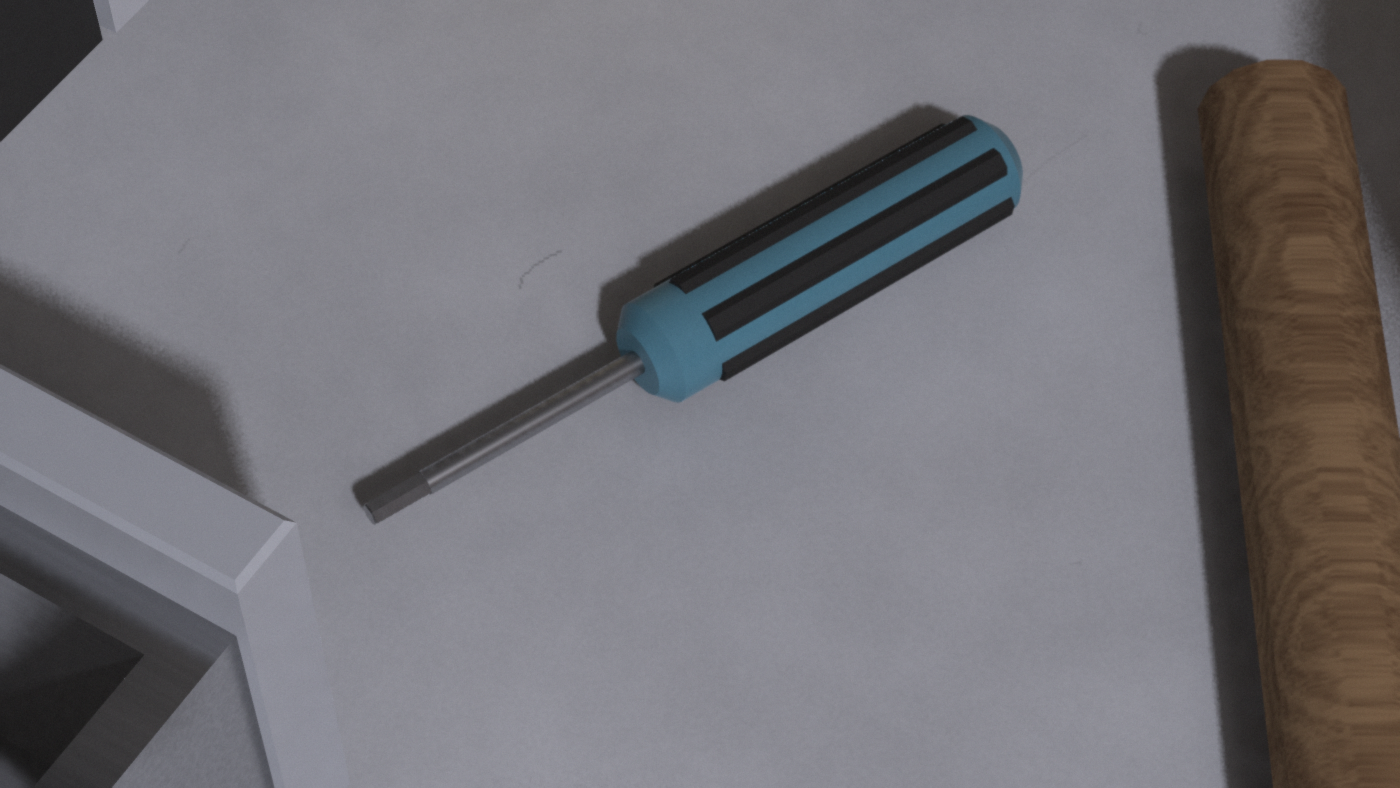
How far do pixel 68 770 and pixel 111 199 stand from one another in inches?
6.34

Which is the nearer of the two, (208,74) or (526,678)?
(526,678)

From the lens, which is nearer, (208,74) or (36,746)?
(36,746)

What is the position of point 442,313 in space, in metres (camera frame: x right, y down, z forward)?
(-0.042, -0.013, 0.458)

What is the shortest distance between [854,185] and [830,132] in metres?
0.034

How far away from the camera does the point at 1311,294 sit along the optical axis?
0.428m

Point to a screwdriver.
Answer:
(776, 282)

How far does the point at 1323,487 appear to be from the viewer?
1.336ft

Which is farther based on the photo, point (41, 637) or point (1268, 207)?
point (1268, 207)

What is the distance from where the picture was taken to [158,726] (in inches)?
13.25

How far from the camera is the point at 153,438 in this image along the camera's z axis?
1.453 feet

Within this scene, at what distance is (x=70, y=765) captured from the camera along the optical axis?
33.3cm

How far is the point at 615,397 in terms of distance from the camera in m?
0.448

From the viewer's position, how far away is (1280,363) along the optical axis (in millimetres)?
423

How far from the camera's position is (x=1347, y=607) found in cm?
39.5

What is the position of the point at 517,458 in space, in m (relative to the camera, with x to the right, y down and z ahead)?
(-0.029, 0.010, 0.441)

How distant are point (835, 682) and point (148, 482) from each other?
0.392 ft
